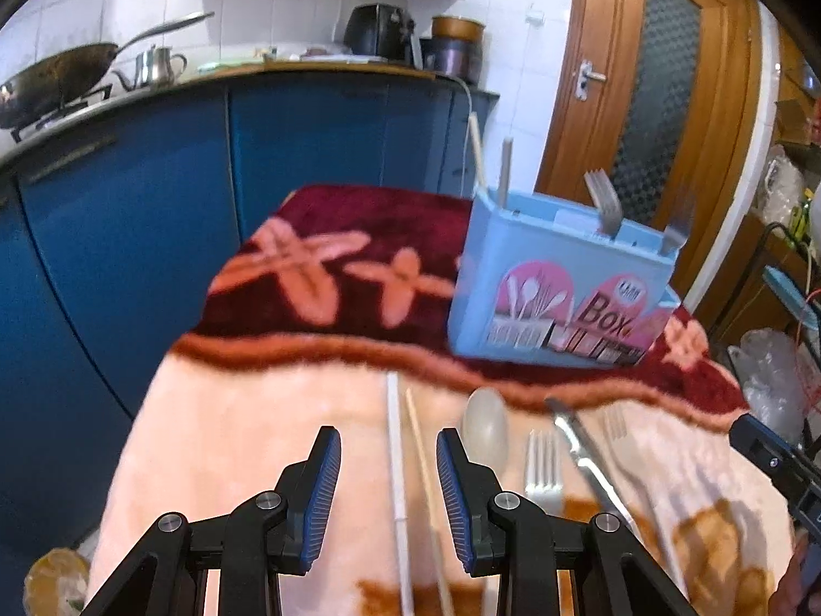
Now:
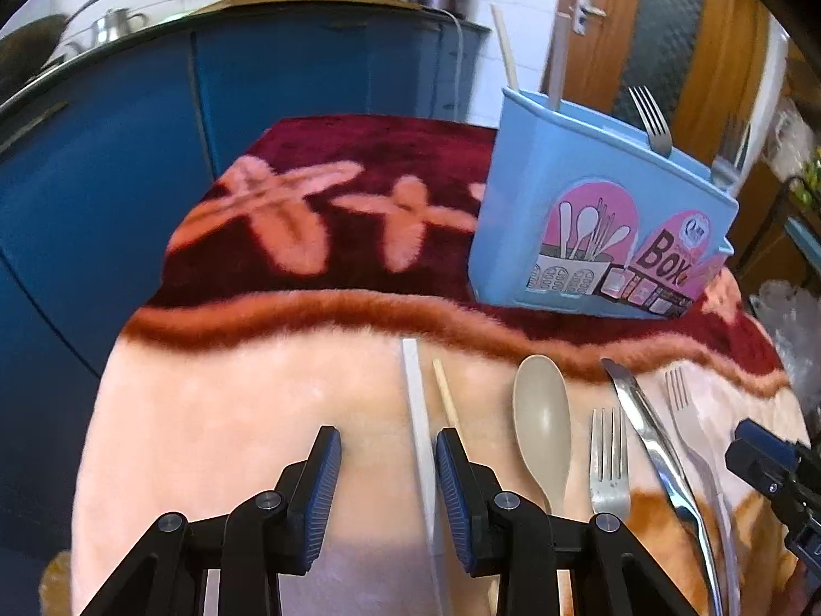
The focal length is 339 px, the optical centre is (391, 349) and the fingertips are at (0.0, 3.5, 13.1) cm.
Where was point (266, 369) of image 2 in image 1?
[288, 388]
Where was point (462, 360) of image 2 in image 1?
[431, 391]
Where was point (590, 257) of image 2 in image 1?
[535, 317]
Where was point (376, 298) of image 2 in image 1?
[372, 344]
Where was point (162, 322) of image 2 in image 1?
[207, 346]
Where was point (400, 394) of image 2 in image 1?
[383, 413]
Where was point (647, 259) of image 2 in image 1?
[587, 317]
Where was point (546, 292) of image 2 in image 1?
[503, 345]
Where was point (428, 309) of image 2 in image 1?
[409, 354]
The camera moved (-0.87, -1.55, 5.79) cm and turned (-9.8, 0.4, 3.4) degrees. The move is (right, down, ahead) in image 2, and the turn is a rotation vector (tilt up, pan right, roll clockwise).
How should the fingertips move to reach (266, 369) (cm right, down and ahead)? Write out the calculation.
Same point in image 1: (288, 388)
Lens distortion: small
With the camera's turn undone = (288, 388) rotated by (9.8, -0.4, -3.4) degrees = (287, 336)
Shift in y = 336 − 369 = -33 px
Pixels from centre = 336 − 349 = -13 px
Depth = (focal length × move down − pixels from centre × move ahead) / shift = (339 × (-1.55) − (-13) × 5.79) / (-33) = (-525.45 − (-75.27)) / (-33) = -450.18 / (-33) = 13.6 cm
Right of the camera ≈ -5.3 cm
Down from the camera ≈ 0.9 cm
From the fingertips = (right, down, depth) − fingertips = (-5.3, 0.9, 13.6) − (0.0, 3.5, 13.1) = (-5.3, -2.6, 0.5) cm
Between the fingers? no
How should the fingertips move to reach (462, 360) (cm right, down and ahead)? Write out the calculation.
Same point in image 1: (431, 391)
Lens distortion: small
With the camera's turn undone = (431, 391) rotated by (9.8, -0.4, -3.4) degrees = (429, 330)
Shift in x = 429 − 462 = -33 px
Pixels from centre = 429 − 391 = 38 px
Depth = (focal length × move right − pixels from centre × move ahead) / shift = (339 × (-0.87) − 38 × 5.79) / (-33) = (-294.93 − 220.02) / (-33) = -514.95 / (-33) = 15.6 cm
Right of the camera = (x − centre x) × depth / focal length = (462 − 391) × 15.6 / 339 = 3.3 cm
Down from the camera = (y − centre y) × depth / focal length = (360 − 349) × 15.6 / 339 = 0.5 cm
From the fingertips = (right, down, depth) − fingertips = (3.3, 0.5, 15.6) − (0.0, 3.5, 13.1) = (3.3, -3.0, 2.5) cm
Between the fingers? no
